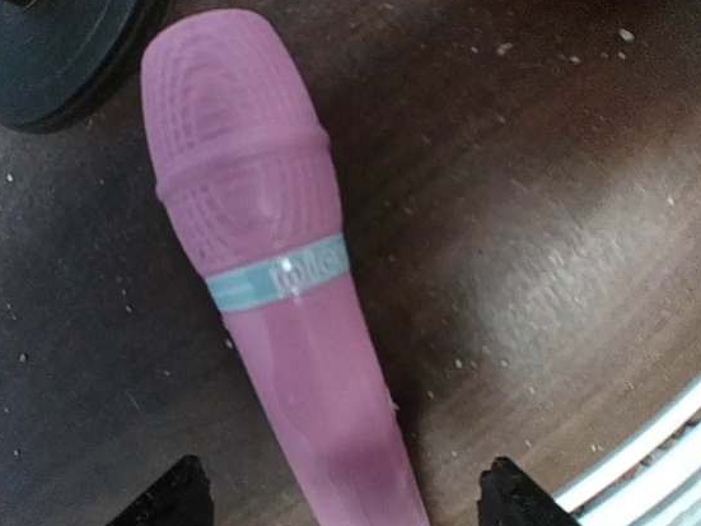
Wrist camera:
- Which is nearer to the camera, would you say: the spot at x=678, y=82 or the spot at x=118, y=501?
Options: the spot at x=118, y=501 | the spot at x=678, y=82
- the spot at x=678, y=82
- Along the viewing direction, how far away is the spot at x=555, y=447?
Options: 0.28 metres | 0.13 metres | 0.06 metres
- 0.13 metres
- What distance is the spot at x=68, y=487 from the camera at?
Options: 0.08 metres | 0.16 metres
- 0.16 metres
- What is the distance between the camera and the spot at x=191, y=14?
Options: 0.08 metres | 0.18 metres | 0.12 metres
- 0.12 metres
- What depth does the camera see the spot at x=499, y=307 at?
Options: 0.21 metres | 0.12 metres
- 0.12 metres
